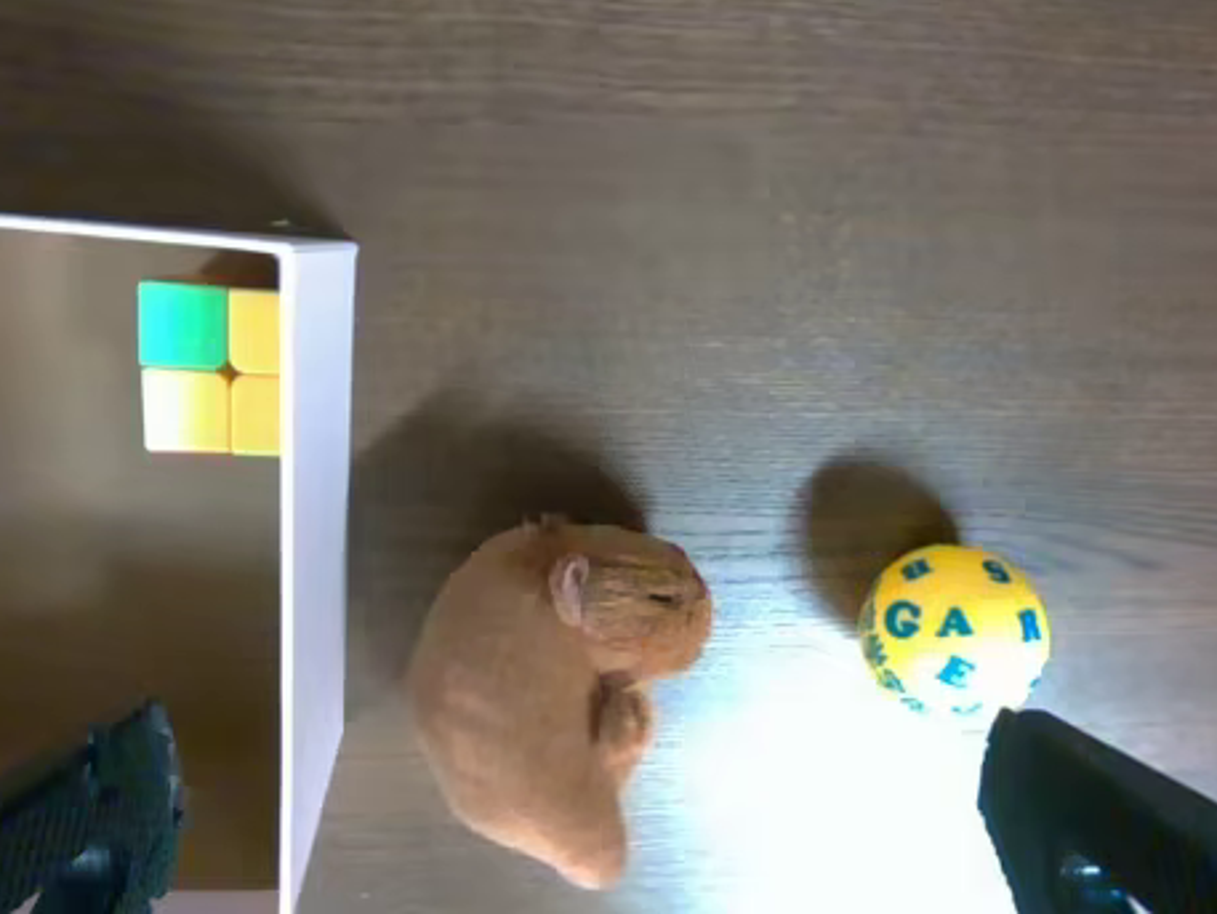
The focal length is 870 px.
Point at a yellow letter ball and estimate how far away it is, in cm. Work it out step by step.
Position in the image: (952, 616)
Opposite edges: (942, 713), (967, 547)
Apparent span = √((967 − 942)² + (713 − 547)²) = 168 px
True span ≈ 5.8 cm
Depth = focal length × true span / apparent span = 870 × 5.8 / 168 = 30.0 cm
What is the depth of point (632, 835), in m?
0.360
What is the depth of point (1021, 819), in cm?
8.8
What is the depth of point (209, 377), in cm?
25.2
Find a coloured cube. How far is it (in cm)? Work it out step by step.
Position in the image: (182, 310)
Opposite edges: (139, 326), (225, 326)
Apparent span = 225 − 139 = 86 px
True span ≈ 2.4 cm
Depth = focal length × true span / apparent span = 870 × 2.4 / 86 = 24.3 cm
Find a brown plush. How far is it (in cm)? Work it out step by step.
Position in the image: (573, 608)
Opposite edges: (490, 838), (603, 528)
Apparent span = √((603 − 490)² + (838 − 528)²) = 330 px
True span ≈ 10.4 cm
Depth = focal length × true span / apparent span = 870 × 10.4 / 330 = 27.4 cm
